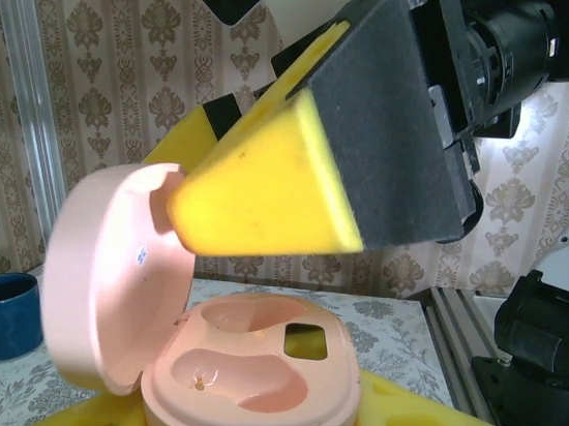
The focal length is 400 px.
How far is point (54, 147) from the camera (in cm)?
77.2
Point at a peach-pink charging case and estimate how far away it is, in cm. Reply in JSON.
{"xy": [247, 419], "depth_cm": 5.8}
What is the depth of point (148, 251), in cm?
8.5
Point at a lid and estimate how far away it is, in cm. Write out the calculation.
Location: (118, 268)
Edges: (106, 390), (129, 166)
Size in the image = √((129 − 106)² + (390 − 166)²) = 225 px
Real size ≈ 3.7 cm
Depth = focal length × real size ÷ size in the image = 400 × 3.7 ÷ 225 = 6.6 cm
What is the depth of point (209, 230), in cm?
8.7
